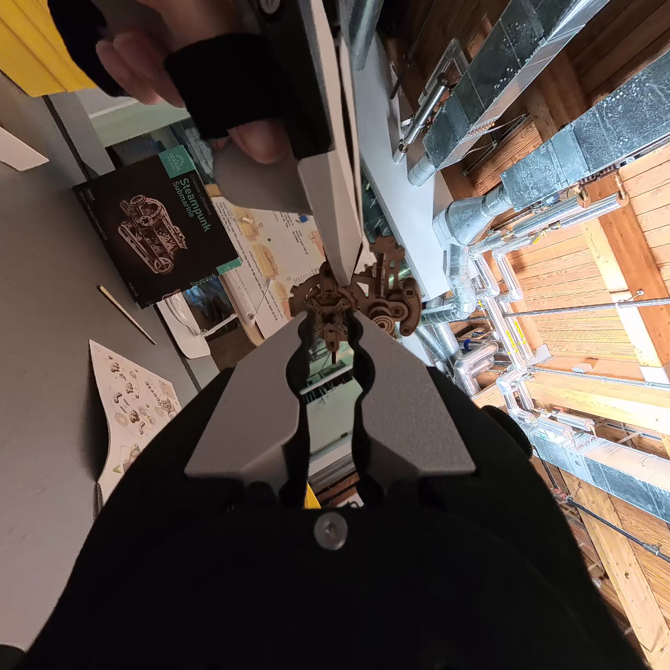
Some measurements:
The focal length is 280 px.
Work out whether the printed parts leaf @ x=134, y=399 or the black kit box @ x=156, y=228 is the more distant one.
The black kit box.

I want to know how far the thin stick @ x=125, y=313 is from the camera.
Approximately 15.0 inches.

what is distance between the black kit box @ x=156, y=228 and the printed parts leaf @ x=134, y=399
Approximately 10.5 inches.

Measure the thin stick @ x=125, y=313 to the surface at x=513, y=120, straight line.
Approximately 127.9 inches.

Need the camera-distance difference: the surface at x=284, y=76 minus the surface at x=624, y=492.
Approximately -80.6 inches.

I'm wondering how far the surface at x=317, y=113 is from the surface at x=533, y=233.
Approximately 113.2 inches.

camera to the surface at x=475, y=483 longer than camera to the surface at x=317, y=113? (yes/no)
No.

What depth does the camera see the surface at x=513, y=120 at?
Approximately 94.4 inches.

